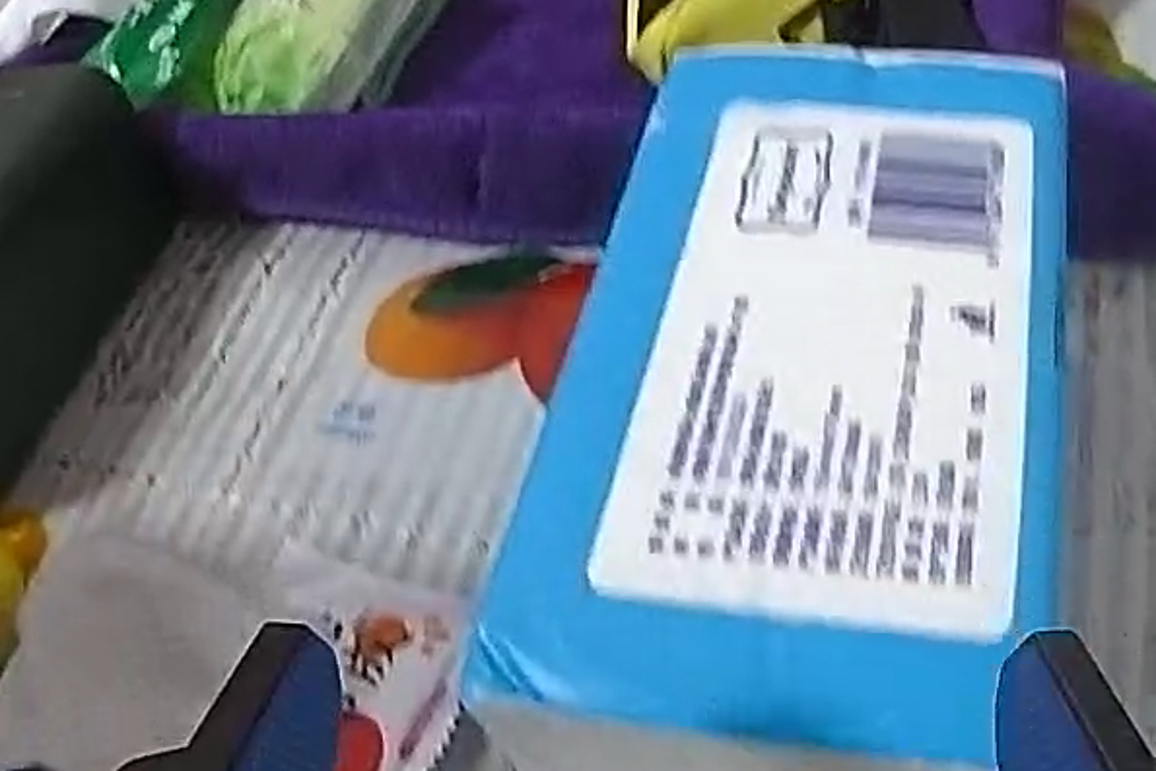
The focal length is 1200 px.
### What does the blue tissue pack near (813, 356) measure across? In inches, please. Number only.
3.4

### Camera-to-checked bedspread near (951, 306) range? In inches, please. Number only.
Not in this picture

